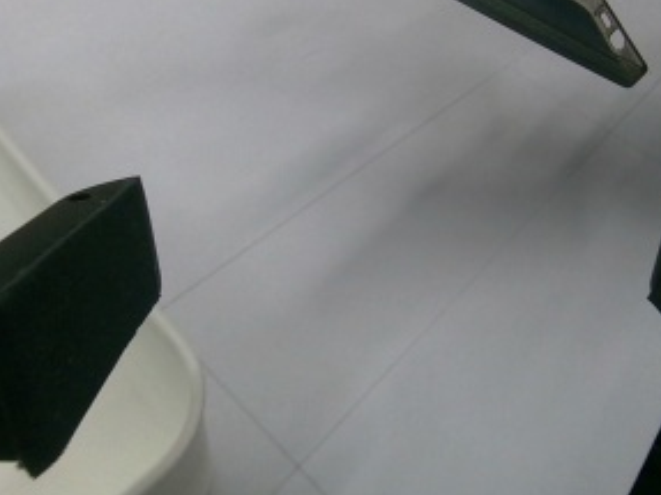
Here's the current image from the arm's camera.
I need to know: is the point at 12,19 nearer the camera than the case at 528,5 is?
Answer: no
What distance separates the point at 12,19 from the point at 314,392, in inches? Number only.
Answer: 12.5
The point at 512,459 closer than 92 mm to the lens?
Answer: no
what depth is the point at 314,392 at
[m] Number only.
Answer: 0.215
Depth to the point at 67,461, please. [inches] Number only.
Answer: 7.5
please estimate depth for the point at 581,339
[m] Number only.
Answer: 0.241
